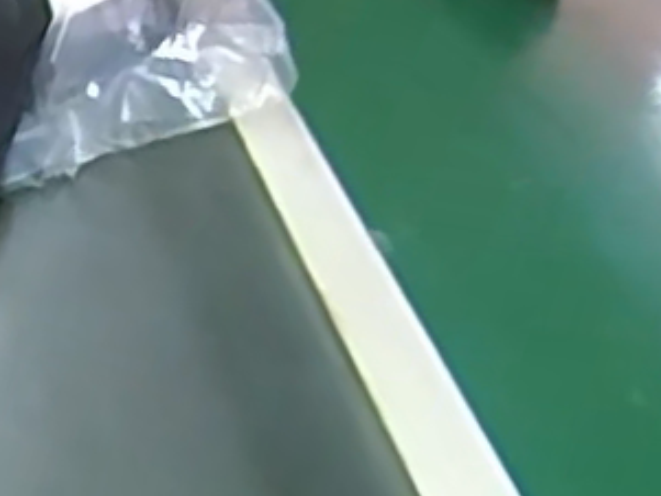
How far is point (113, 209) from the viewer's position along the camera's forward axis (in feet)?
1.89

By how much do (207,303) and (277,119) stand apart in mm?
126

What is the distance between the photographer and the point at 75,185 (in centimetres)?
58.6

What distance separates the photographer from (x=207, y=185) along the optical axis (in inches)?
23.33

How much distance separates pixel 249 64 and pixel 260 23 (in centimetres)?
2.1

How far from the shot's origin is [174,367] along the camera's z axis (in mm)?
499

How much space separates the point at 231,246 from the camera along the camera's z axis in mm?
563

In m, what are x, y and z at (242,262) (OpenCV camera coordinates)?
(-0.036, 0.006, 0.554)

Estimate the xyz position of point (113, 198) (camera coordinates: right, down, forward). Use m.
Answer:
(-0.094, -0.021, 0.581)

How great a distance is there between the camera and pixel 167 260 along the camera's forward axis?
554 mm

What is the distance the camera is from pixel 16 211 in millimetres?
566

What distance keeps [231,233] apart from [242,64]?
0.368ft

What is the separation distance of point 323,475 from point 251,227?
14.6 centimetres

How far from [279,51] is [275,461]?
0.25 m

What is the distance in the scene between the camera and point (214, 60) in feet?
2.13

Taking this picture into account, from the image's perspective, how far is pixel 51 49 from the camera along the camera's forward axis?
0.63 meters

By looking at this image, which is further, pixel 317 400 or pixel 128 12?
pixel 128 12

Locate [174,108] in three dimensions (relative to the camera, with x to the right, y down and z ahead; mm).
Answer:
(-73, -65, 632)

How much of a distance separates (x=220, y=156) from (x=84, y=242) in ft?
0.27

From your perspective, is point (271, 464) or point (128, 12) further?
point (128, 12)
